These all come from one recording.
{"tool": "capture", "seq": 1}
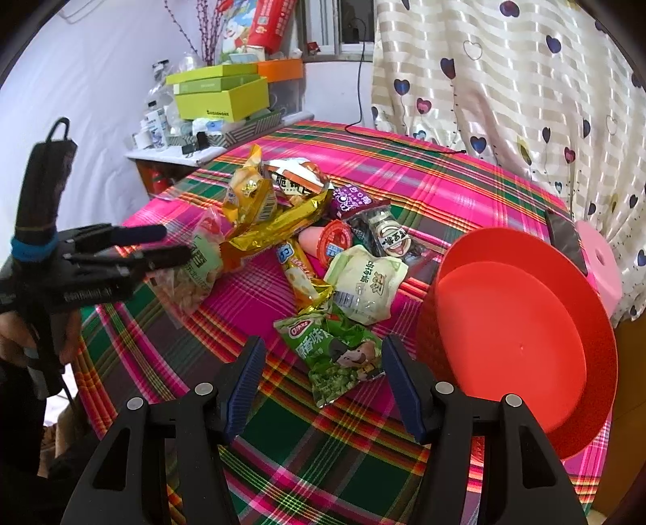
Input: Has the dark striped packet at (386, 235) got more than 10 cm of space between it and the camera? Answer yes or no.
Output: yes
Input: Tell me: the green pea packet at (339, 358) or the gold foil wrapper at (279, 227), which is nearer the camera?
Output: the green pea packet
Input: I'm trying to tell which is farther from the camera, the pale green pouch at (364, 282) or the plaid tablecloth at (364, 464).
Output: the pale green pouch
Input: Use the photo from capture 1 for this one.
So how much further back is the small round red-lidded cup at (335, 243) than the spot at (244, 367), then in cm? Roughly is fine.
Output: 14 cm
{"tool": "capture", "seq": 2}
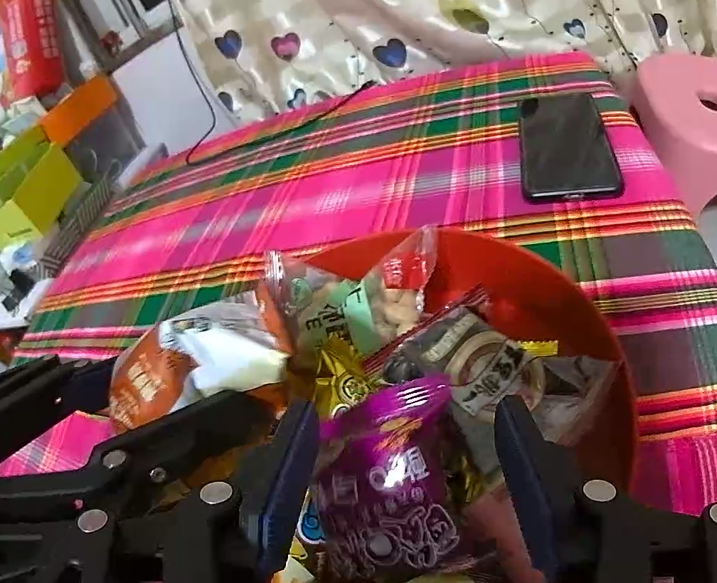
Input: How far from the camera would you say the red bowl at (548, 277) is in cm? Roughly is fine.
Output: 18 cm
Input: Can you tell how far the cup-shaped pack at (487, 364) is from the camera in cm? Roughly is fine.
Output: 16 cm
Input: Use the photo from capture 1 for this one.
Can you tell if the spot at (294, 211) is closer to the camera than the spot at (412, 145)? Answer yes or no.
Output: yes
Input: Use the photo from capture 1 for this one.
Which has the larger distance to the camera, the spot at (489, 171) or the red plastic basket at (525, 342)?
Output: the spot at (489, 171)
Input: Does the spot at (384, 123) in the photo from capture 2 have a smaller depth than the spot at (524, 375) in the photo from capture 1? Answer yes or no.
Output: no
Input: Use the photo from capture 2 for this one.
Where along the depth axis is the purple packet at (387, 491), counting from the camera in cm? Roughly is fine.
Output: 12 cm
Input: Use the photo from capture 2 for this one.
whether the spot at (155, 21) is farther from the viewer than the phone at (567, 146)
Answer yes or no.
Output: yes
